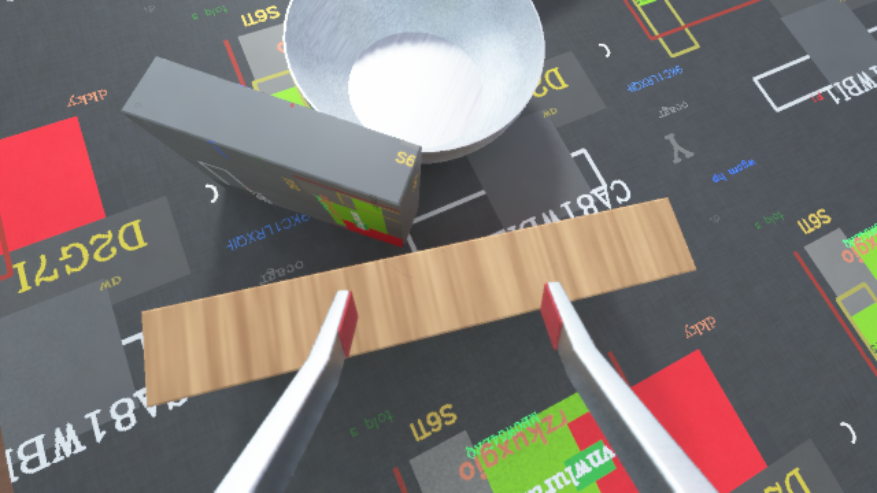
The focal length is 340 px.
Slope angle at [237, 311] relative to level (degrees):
0
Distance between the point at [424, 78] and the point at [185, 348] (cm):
22.8
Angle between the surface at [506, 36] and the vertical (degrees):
32
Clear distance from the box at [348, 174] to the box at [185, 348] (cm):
2.2
